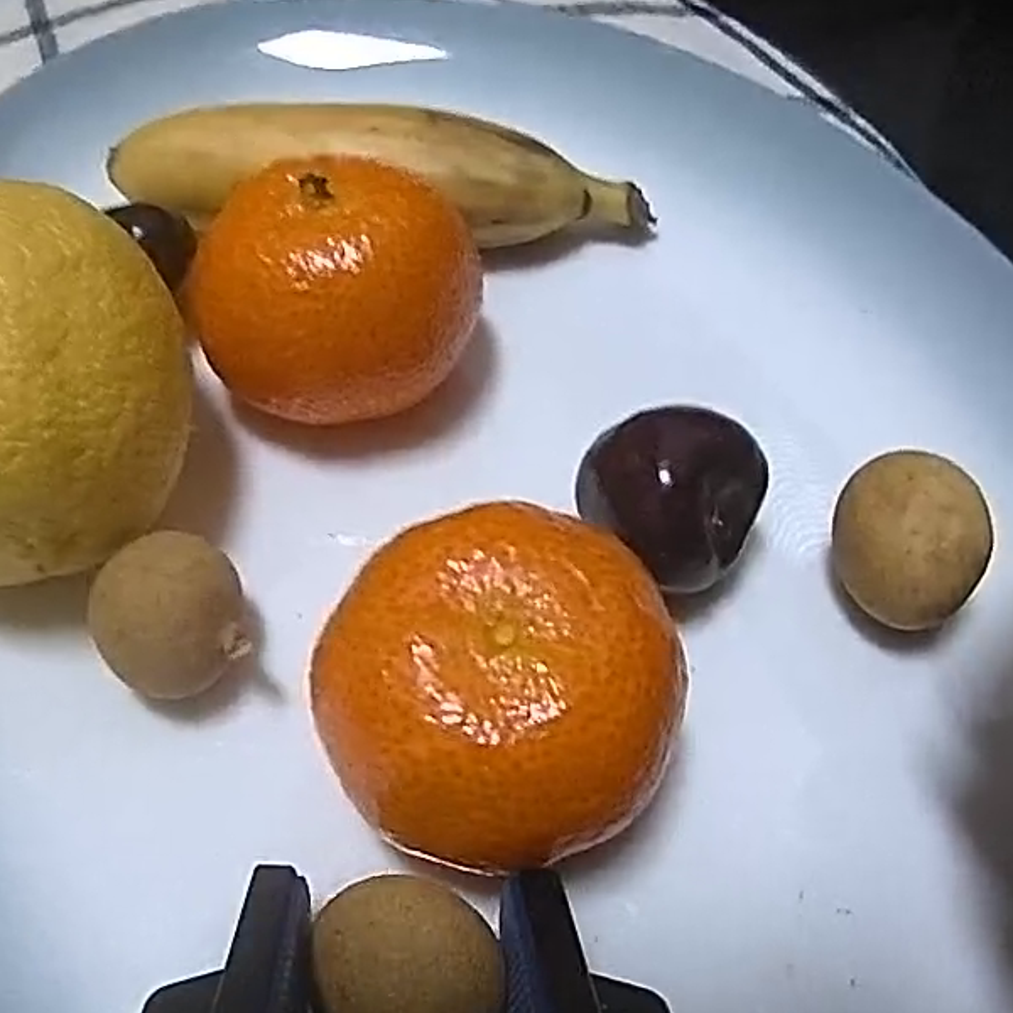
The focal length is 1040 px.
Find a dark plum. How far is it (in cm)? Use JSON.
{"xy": [672, 497], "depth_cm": 14.1}
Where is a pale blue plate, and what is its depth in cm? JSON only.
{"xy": [834, 301], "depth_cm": 18.4}
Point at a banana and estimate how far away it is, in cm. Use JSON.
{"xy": [444, 157], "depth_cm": 17.7}
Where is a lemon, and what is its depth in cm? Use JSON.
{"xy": [10, 402], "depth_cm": 12.3}
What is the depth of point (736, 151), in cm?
19.5
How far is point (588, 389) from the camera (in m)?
0.18
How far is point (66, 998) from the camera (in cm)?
12.6
